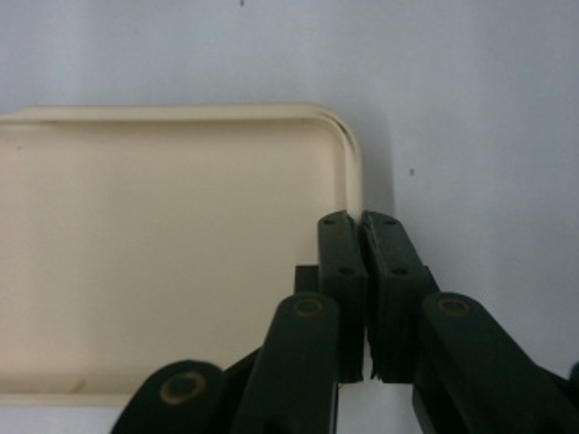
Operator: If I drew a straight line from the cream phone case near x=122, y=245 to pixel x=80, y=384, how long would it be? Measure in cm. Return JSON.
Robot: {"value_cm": 5.3}
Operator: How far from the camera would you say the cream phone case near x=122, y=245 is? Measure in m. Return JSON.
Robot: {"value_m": 0.128}
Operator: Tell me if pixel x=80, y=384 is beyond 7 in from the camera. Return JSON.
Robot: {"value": false}
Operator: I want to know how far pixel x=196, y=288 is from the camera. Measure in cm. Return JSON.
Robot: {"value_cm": 12.2}
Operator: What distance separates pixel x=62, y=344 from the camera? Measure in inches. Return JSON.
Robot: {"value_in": 5.6}
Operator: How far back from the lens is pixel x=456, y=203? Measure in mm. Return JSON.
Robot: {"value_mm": 115}
